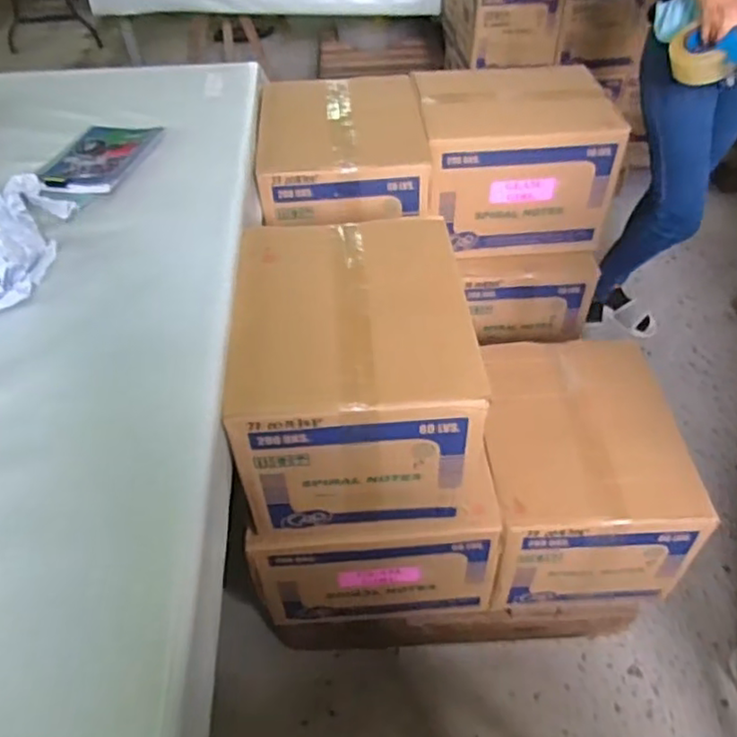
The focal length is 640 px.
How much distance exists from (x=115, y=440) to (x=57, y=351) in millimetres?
183

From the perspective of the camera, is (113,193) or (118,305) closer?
(118,305)

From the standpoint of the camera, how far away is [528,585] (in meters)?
1.108

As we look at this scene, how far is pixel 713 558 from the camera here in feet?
4.800

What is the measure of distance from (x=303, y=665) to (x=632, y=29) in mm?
2149

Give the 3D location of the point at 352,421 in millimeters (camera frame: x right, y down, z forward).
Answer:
(-20, 67, 798)

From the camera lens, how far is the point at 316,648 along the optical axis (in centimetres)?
133.0

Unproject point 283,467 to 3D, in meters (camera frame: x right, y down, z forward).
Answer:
(-0.115, 0.134, 0.862)

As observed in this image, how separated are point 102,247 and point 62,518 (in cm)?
46.5

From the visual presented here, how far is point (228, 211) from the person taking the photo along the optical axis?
3.397 feet

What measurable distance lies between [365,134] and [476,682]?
113.5cm

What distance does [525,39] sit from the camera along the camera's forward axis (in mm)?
2092

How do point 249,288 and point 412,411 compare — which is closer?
point 412,411

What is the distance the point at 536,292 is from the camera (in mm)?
1480

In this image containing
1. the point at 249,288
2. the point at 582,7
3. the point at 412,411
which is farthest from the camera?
the point at 582,7

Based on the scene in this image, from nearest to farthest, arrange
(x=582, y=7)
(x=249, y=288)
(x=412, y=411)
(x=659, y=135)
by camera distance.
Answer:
(x=412, y=411), (x=249, y=288), (x=659, y=135), (x=582, y=7)

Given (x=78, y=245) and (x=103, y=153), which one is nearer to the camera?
(x=78, y=245)

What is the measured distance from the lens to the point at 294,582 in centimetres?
110.1

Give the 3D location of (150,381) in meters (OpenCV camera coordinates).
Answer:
(-0.264, 0.016, 0.771)

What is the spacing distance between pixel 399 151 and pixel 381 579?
31.90 inches

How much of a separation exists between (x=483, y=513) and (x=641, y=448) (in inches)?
11.91

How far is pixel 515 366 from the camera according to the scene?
1201 millimetres

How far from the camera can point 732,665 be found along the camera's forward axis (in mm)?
1271
